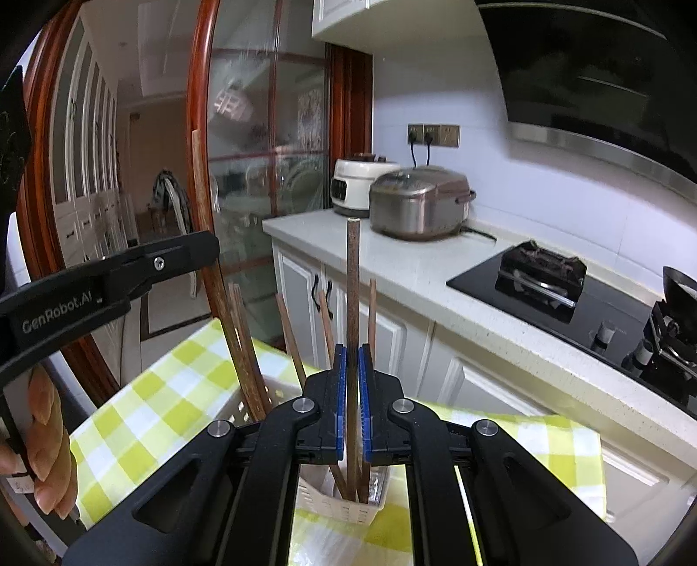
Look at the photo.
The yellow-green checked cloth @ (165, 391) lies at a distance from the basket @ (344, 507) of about 37 cm.
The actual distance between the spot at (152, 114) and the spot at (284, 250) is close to 480 cm.
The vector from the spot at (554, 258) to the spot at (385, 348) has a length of 49 cm.
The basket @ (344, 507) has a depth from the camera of 17 cm.
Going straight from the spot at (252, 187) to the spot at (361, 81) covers 77 cm.
